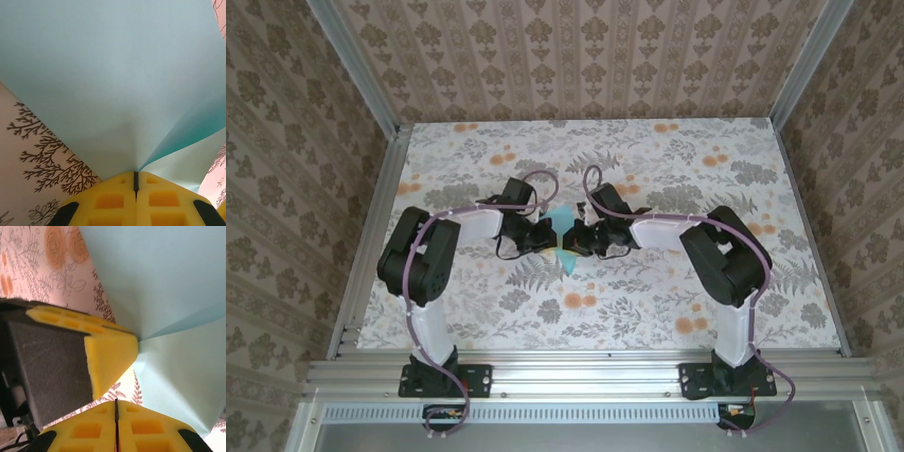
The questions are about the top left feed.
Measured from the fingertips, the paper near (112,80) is 0.053 m away.
